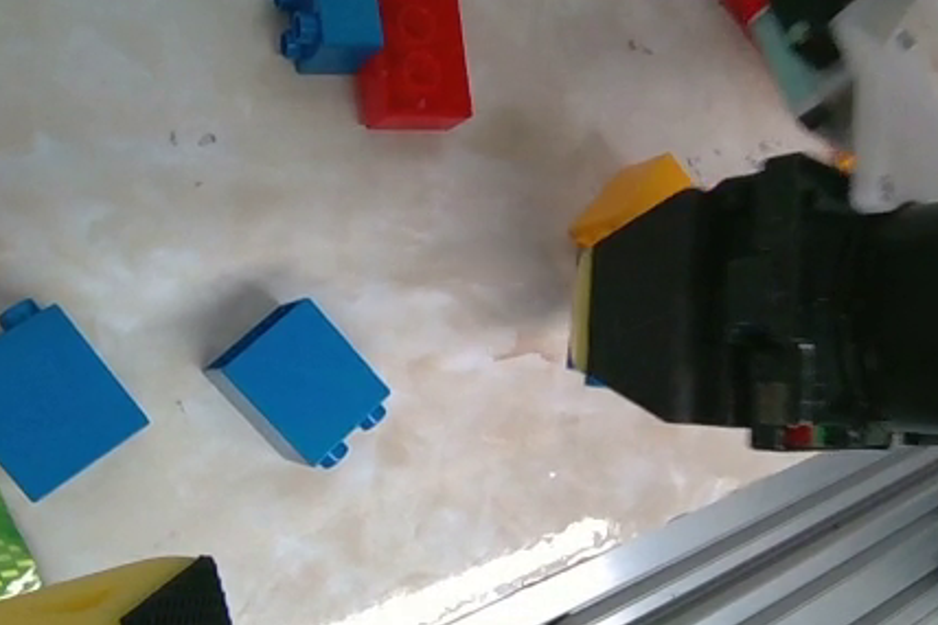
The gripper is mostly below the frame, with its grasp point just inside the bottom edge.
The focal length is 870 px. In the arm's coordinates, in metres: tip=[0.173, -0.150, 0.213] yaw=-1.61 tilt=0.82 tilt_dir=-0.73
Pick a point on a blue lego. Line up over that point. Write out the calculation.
Blue lego: pixel (36, 393)
Spot straight below the gripper: (213, 482)
Offset right in the image ≈ -0.049 m
Offset up in the image ≈ 0.025 m
Image right, in the arm's axes = (cos(yaw), sin(yaw)) = (cos(-1.61), sin(-1.61)) = (-0.039, -0.999)
Image up, in the arm's axes = (-sin(yaw), cos(yaw)) = (0.999, -0.039)
Move = offset right × image right + offset up × image up = -0.049 × (-0.039, -0.999) + 0.025 × (0.999, -0.039) = (0.027, 0.048) m
New position = tip + move = (0.173, -0.150) + (0.027, 0.048) = (0.200, -0.102) m
Distance to move = √(0.027² + 0.048²) = 0.055 m
Lined up before moving (within 0.02 m)? 0.055 ≥ 0.02, so no
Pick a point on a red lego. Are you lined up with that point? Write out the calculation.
Red lego: pixel (415, 86)
Spot straight below the gripper: (213, 482)
Offset right in the image ≈ 0.049 m
Offset up in the image ≈ 0.127 m
Image right, in the arm's axes = (cos(yaw), sin(yaw)) = (cos(-1.61), sin(-1.61)) = (-0.039, -0.999)
Image up, in the arm's axes = (-sin(yaw), cos(yaw)) = (0.999, -0.039)
Move = offset right × image right + offset up × image up = 0.049 × (-0.039, -0.999) + 0.127 × (0.999, -0.039) = (0.125, -0.054) m
New position = tip + move = (0.173, -0.150) + (0.125, -0.054) = (0.298, -0.204) m
Distance to move = √(0.125² + (-0.054)²) = 0.136 m
Lined up (within 0.02 m)? 0.136 ≥ 0.02, so no
